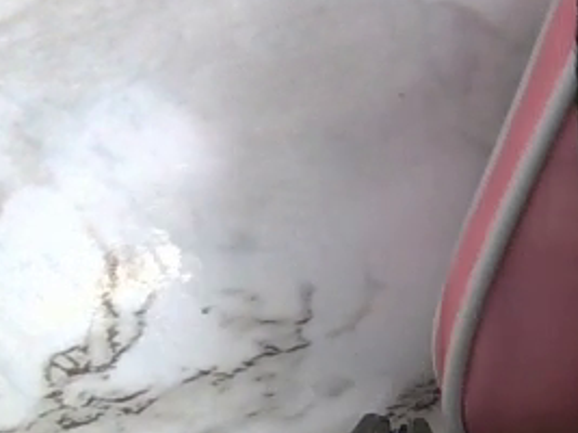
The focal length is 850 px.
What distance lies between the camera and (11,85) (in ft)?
0.45

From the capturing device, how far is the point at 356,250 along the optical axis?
5.67 inches

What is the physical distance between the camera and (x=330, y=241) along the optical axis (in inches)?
5.66

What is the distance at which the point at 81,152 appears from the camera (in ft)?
0.46

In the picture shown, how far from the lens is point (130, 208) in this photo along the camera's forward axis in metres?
0.14

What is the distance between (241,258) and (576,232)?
57mm

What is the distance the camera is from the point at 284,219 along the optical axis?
14.2 centimetres

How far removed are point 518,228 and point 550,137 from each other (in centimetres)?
1.3

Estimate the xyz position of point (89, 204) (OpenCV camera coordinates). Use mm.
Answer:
(-31, -1, 142)

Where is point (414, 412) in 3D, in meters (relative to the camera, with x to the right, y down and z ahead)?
(0.023, 0.037, 0.156)

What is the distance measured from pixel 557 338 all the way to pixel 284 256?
49mm

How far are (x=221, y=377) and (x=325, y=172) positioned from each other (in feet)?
0.14

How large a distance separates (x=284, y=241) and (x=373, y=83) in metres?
0.03

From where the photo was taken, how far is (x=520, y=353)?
11.9cm

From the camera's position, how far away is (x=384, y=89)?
0.14 meters

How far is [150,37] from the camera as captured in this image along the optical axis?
13.3 centimetres

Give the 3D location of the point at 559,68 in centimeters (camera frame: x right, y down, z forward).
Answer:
(3.6, -2.0, 11.1)
